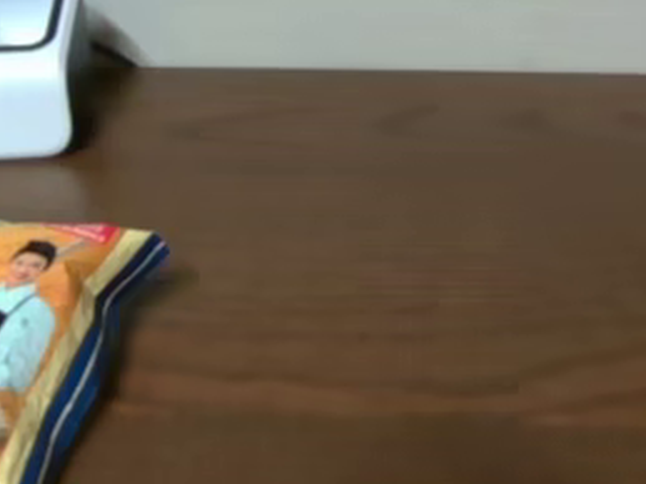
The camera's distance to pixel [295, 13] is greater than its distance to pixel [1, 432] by 29.7 cm.
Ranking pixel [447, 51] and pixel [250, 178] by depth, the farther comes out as pixel [447, 51].
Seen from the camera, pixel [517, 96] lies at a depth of 56.2 cm.
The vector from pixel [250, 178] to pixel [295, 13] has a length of 16.6 cm.
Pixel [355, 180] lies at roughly 47.3 cm from the camera.
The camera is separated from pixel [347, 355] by 35.4 cm.
